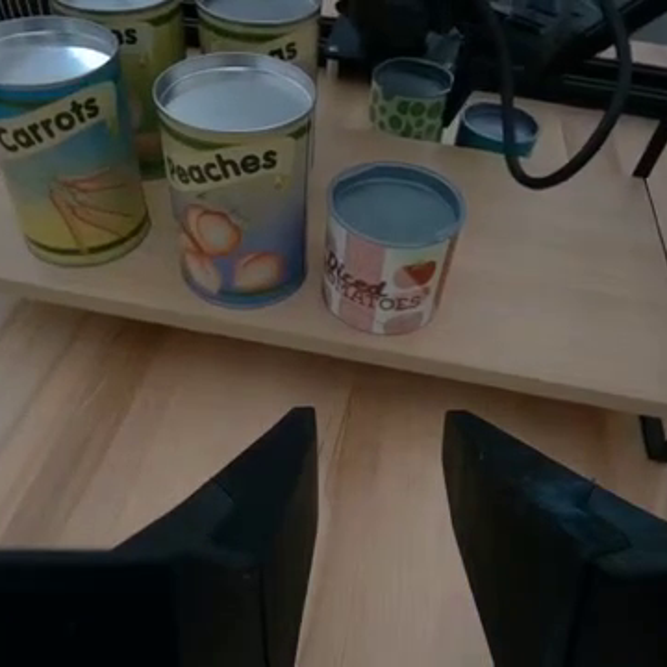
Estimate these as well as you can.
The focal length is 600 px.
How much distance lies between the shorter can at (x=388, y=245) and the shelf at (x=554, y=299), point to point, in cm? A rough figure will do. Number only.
12
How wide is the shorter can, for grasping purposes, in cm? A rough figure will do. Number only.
6
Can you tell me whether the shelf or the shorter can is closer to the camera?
shorter can
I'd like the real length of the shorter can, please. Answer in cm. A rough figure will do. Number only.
8
